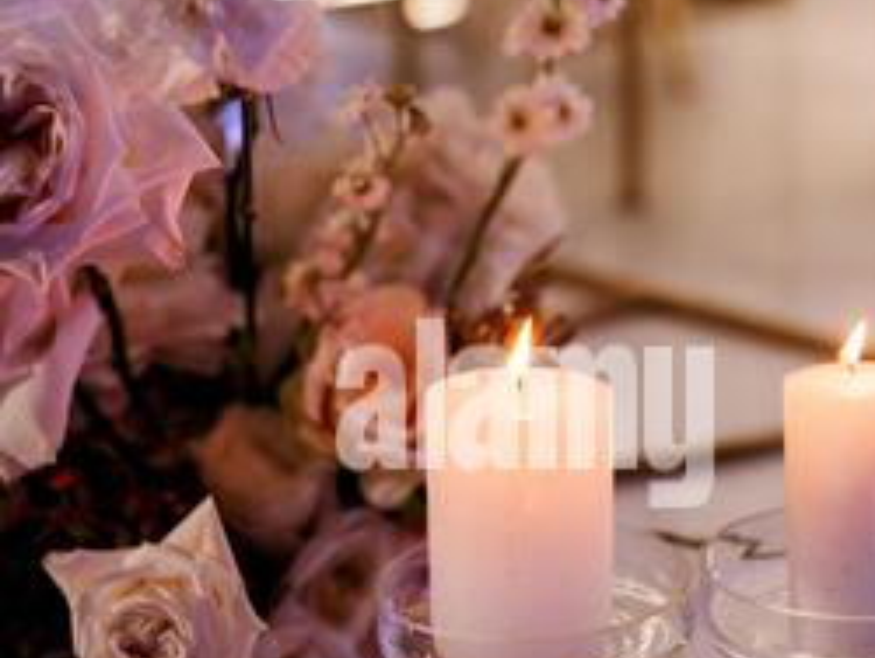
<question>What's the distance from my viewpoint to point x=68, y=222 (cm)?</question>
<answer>140.4 cm</answer>
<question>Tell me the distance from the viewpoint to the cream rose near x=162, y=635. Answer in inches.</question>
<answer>55.7 in</answer>
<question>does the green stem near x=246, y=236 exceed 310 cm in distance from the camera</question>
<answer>no</answer>
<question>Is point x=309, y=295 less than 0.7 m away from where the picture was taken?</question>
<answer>no</answer>
